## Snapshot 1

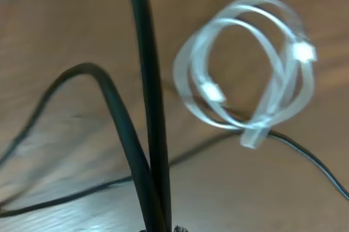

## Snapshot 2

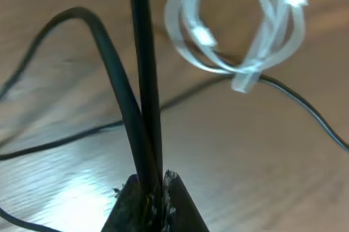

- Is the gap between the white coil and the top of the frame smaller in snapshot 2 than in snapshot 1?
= yes
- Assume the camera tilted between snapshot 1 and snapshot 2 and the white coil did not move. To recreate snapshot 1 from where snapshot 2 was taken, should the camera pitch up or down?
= up
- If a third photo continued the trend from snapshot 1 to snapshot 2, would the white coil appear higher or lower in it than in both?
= higher
